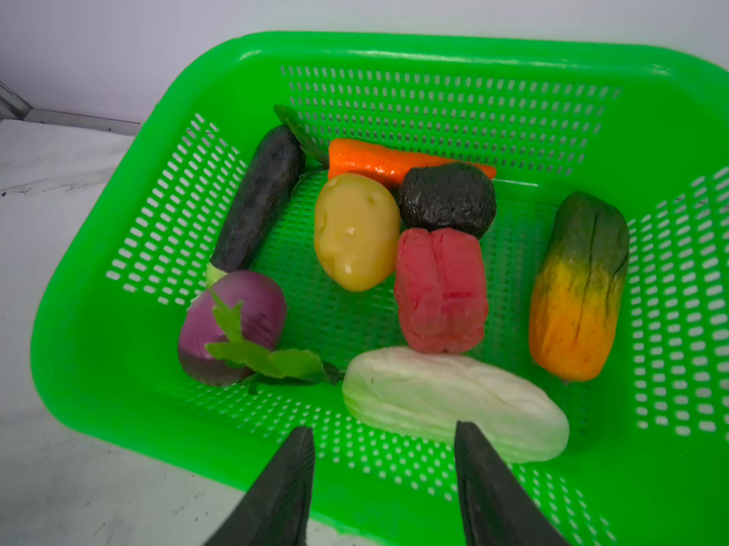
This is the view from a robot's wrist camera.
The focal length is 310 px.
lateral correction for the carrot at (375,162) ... 0.1 centimeters to the left.
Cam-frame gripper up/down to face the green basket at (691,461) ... Down.
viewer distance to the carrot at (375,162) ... 25.0 centimeters.
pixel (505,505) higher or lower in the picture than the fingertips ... Lower.
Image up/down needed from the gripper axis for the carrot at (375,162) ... Up.
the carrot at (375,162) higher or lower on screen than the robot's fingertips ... Higher.
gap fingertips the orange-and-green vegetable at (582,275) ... 16.1 centimeters.
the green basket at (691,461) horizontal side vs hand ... Right.
